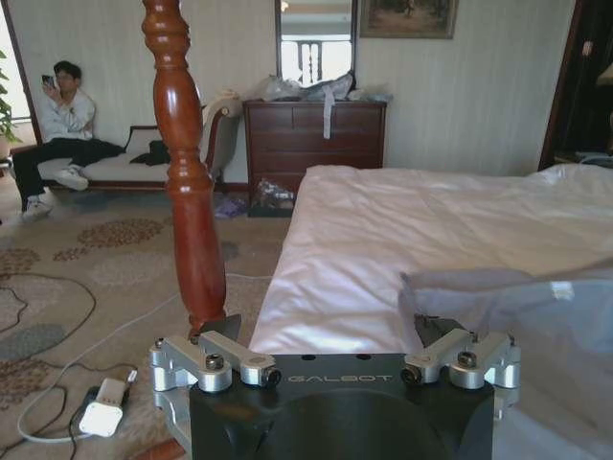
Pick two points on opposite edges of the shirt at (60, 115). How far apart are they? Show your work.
Actual size ≈ 44.9 cm
Edges: (41, 116), (93, 114)
Size in the image = √((93 − 41)² + (116 − 114)²) = 52 px
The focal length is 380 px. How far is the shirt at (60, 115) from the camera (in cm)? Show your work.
Depth = focal length × actual size / size in the image = 380 × 44.9 / 52 = 328.1 cm
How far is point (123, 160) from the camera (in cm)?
323.0
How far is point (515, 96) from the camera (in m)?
3.435
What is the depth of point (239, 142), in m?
3.686
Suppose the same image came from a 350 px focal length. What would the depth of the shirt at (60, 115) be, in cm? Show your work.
Depth = focal length × actual size / size in the image = 350 × 44.9 / 52 = 302.2 cm
